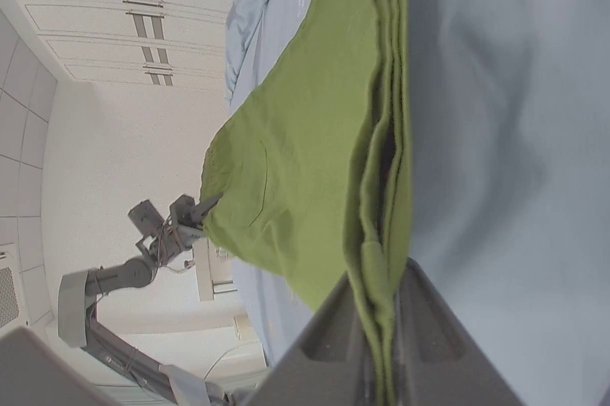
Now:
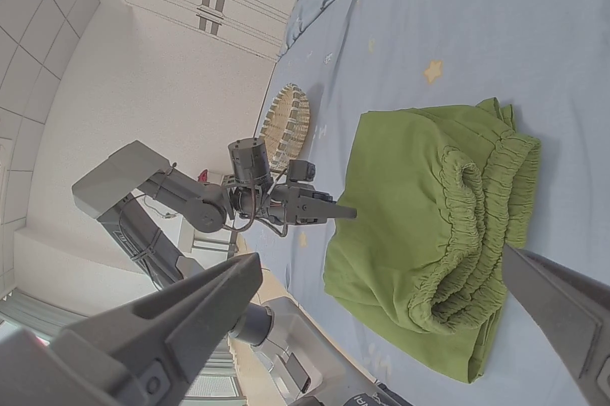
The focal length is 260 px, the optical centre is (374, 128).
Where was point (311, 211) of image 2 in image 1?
moved
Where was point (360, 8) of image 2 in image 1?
[263, 57]
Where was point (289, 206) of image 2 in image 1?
moved
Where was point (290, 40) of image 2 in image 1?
[231, 84]
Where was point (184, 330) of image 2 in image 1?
on the gripper
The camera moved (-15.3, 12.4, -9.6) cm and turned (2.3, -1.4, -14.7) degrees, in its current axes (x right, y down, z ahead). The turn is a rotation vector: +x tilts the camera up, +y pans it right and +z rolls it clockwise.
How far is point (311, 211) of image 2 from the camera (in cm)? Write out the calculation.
Match in image 1: it moved, so can't triangulate
Estimated depth ≈ 30.7 cm
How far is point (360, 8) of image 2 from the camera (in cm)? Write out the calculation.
Match in image 1: (263, 57)
Lens distortion: too large to triangulate
Estimated depth ≈ 65.3 cm
